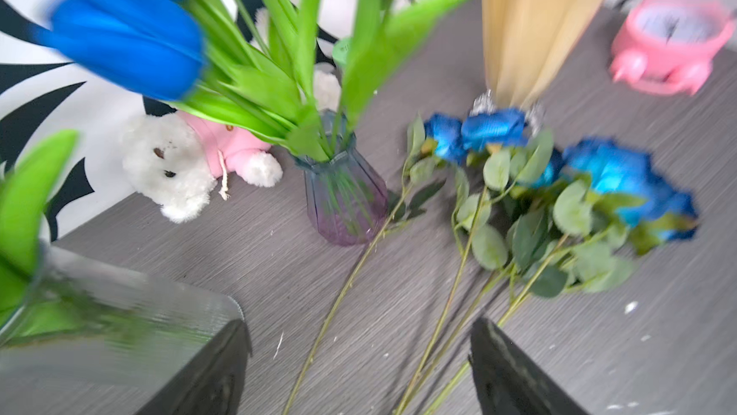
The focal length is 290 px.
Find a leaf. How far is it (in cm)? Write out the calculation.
Position in the image: (497, 166)
Edges: (494, 189), (497, 151)
Size in pixels = √((497 − 494)² + (189 − 151)²) = 38 px
Physical size ≈ 3.7 cm
Depth = focal length × physical size / size in pixels = 290 × 3.7 / 38 = 28.2 cm
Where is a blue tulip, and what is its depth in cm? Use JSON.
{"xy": [120, 30], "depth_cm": 9.2}
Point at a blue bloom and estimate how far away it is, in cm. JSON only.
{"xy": [497, 127], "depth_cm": 29.6}
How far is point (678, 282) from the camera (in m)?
0.26
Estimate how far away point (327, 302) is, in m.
0.31
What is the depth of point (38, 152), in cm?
12.3
